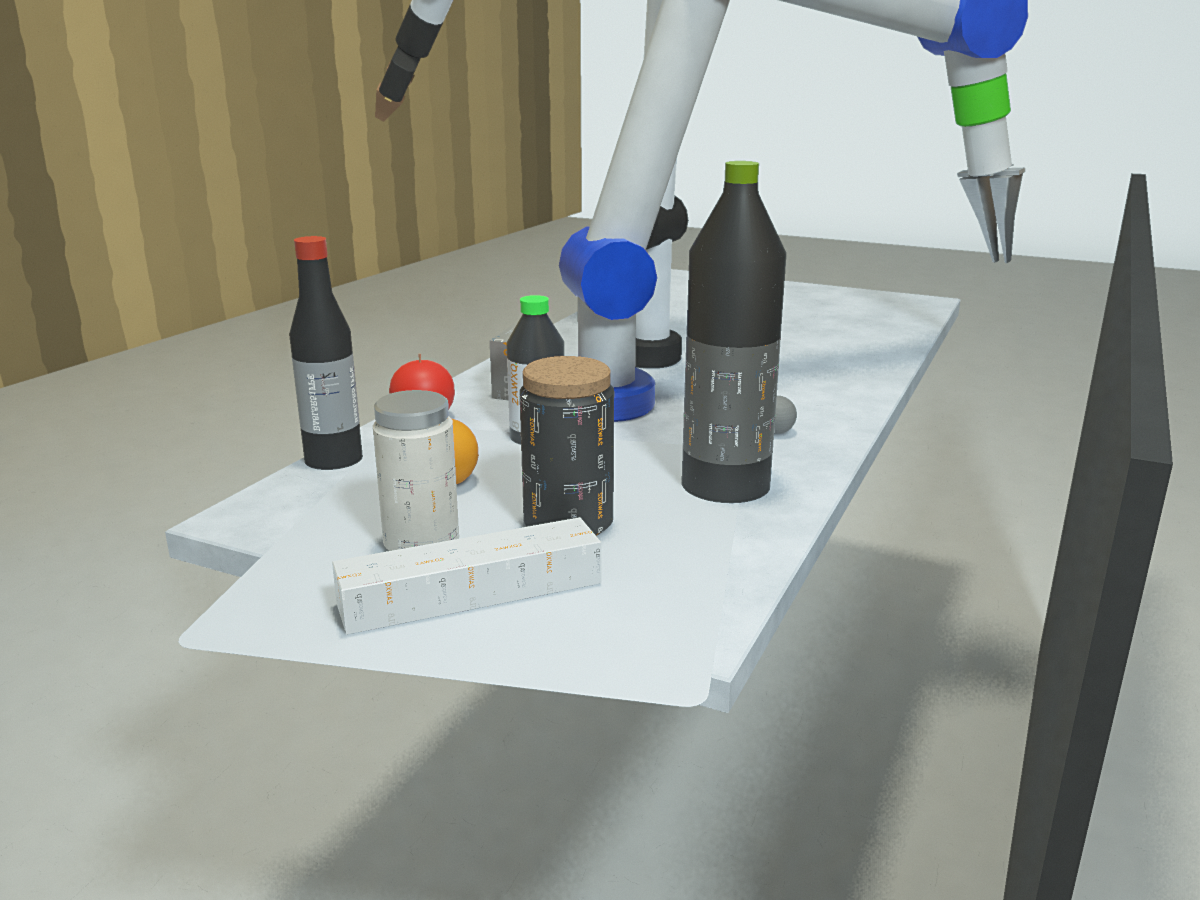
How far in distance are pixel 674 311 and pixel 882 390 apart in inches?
17.38

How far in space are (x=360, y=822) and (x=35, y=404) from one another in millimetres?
2145

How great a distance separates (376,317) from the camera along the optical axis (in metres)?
3.89

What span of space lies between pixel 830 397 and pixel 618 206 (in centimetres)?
35.9

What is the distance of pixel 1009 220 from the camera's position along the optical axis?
4.225ft

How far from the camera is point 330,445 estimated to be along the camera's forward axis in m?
1.05

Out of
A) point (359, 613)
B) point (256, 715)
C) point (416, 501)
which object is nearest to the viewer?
point (359, 613)

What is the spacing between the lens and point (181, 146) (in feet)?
11.64

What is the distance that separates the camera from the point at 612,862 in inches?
54.56

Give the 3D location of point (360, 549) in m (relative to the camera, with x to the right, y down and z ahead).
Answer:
(-0.209, 0.087, 0.905)

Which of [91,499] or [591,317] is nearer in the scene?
[591,317]

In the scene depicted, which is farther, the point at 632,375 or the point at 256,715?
the point at 256,715

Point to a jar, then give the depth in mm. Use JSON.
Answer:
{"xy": [415, 469], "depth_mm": 850}

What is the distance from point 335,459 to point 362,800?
0.66 meters

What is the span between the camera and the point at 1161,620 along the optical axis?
6.365ft

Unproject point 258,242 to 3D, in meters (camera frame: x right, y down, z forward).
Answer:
(-1.295, -0.787, 3.926)

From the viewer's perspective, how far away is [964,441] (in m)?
2.76

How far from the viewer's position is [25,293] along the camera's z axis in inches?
124.57
